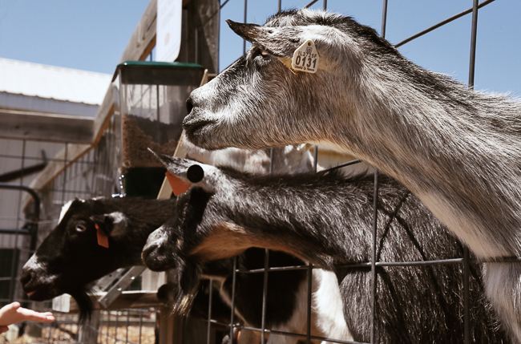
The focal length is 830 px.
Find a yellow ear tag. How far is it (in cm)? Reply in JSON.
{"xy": [305, 58], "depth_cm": 119.7}
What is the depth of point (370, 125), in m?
1.200
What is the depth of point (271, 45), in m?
1.221
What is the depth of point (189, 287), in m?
1.689
